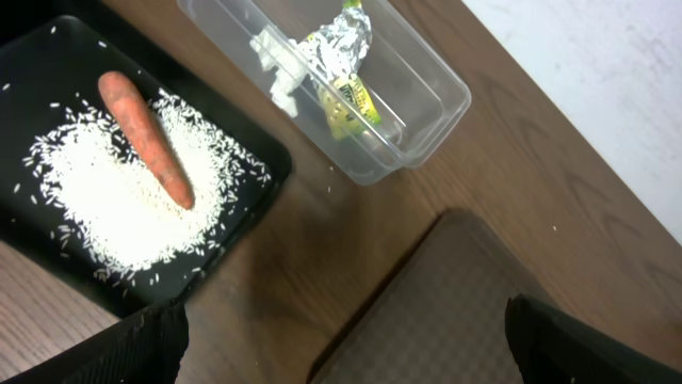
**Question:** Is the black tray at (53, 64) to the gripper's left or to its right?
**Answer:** left

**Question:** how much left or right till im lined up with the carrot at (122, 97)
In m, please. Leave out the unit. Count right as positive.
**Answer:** -0.185

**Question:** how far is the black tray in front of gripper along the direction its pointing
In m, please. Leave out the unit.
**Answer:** 0.250

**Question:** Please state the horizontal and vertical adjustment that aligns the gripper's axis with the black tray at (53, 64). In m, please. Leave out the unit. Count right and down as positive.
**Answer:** (-0.256, -0.041)

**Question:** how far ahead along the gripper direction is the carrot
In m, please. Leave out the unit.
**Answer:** 0.221

